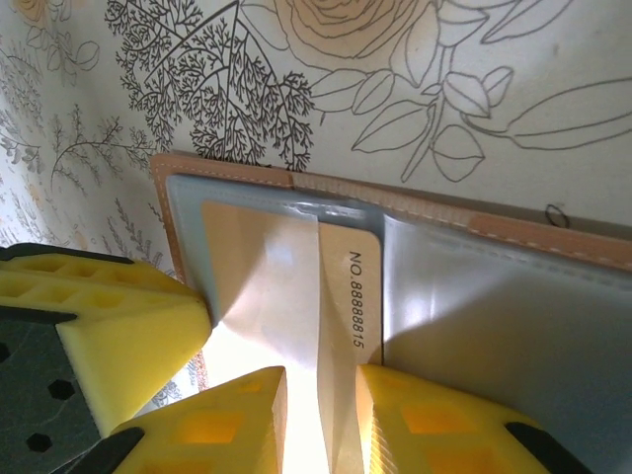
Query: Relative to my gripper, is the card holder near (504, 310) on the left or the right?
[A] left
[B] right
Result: [B]
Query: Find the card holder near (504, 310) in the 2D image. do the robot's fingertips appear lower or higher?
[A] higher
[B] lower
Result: [B]
